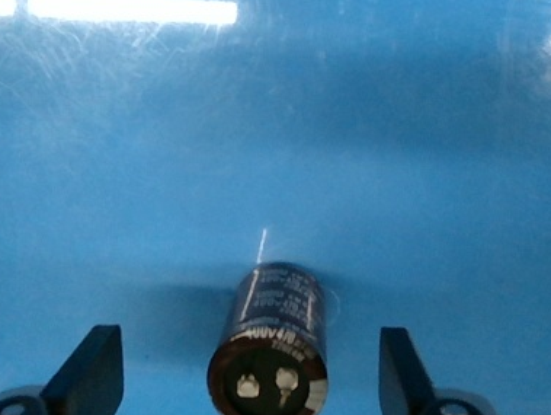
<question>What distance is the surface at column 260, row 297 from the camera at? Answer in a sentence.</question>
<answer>The camera is separated from the surface at column 260, row 297 by 6.3 inches.</answer>
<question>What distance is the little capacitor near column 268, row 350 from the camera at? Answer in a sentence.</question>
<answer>The camera is separated from the little capacitor near column 268, row 350 by 5.5 inches.</answer>
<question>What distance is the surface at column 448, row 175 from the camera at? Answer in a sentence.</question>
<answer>The camera is separated from the surface at column 448, row 175 by 6.9 inches.</answer>
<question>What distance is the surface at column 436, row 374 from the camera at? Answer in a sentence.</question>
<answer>The camera is separated from the surface at column 436, row 374 by 7.6 inches.</answer>
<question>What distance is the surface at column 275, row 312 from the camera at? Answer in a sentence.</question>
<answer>The camera is separated from the surface at column 275, row 312 by 5.9 inches.</answer>
